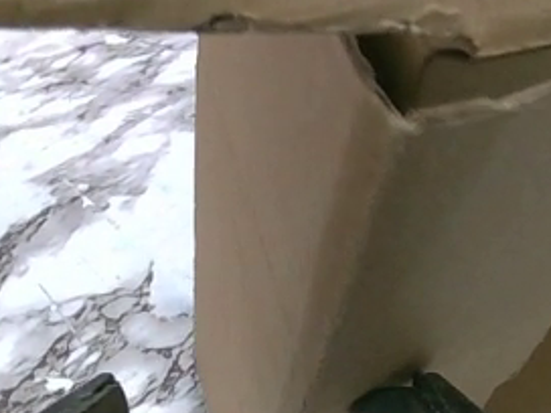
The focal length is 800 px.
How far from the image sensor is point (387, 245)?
0.097m

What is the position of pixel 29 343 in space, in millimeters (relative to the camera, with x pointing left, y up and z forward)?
(82, -46, 264)

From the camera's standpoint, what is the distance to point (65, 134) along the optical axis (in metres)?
0.347

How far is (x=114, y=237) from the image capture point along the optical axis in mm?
300

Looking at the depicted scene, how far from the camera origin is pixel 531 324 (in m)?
0.157

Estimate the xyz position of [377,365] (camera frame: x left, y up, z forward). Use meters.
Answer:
(-0.018, -0.027, 0.134)

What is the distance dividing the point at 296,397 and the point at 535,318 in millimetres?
54

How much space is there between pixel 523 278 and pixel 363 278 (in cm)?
4.0

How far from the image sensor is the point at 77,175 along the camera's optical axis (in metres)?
0.327

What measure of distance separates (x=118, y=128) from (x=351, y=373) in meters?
0.240

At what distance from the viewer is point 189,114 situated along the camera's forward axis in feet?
1.172

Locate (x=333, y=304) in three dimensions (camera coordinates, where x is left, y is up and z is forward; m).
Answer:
(-0.008, -0.014, 0.108)

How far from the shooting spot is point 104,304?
10.87 inches

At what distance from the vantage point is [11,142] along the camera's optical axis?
34.4cm

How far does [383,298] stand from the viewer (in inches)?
4.35

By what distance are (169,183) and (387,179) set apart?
0.246 metres
